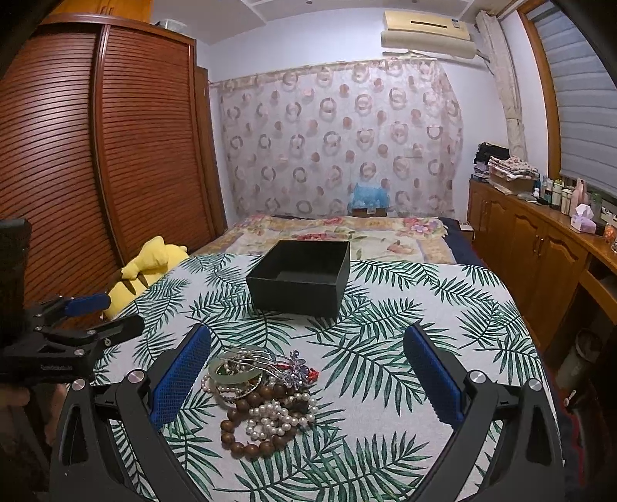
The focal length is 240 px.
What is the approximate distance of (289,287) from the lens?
0.308 meters

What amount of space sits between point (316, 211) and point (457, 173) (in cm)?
142.6

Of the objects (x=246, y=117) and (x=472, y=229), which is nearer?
(x=472, y=229)

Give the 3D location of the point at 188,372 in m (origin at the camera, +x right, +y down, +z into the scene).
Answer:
(-0.052, 0.049, 0.086)

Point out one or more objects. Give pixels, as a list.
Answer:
- brown wooden bead bracelet (246, 436)
- pale green bangle (235, 372)

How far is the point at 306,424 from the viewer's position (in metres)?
0.182

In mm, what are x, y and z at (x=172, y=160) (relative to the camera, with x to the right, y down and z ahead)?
(-741, -547, 1072)

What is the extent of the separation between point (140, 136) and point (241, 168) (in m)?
1.474

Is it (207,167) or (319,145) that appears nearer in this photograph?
(207,167)

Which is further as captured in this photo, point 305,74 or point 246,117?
point 246,117

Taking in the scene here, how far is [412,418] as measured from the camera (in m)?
0.171

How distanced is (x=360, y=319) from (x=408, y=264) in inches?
6.79

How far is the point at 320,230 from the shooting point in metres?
1.431

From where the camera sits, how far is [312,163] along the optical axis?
2083 millimetres

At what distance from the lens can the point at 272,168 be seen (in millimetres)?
2183

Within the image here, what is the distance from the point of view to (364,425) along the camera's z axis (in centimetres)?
17.6

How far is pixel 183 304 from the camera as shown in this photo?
376mm

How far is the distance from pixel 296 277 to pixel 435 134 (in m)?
2.036
